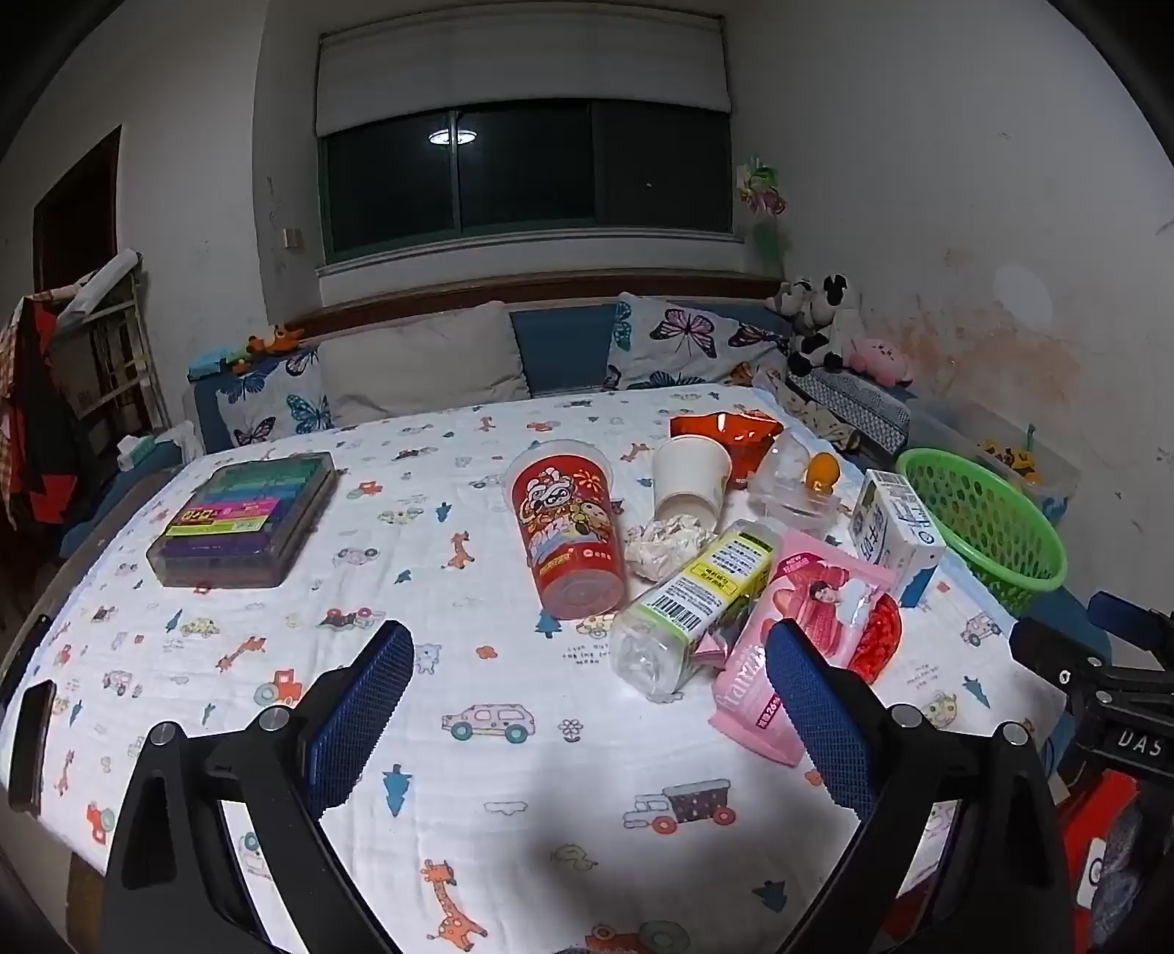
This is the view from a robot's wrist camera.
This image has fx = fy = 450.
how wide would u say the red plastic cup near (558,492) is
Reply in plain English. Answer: 6.4 cm or so.
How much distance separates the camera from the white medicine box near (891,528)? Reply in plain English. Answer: Depth: 28.1 cm.
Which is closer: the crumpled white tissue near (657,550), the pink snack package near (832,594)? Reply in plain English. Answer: The pink snack package sits closer.
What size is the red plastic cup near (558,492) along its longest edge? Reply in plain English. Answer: I'd guess 13.5 cm.
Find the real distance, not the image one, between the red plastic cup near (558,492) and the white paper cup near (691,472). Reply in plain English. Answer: Roughly 12.0 cm in a straight line.
